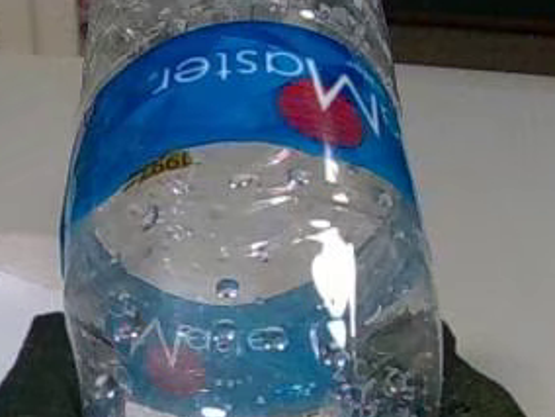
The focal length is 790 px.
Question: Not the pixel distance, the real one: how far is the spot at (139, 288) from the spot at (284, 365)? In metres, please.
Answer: 0.016 m

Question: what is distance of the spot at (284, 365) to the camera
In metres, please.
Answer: 0.070 m

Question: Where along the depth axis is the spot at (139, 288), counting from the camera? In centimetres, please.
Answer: 7.4 cm

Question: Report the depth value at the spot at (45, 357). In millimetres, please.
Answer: 78 mm

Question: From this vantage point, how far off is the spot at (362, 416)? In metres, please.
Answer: 0.070 m

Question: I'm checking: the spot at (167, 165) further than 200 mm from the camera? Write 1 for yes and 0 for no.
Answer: 0

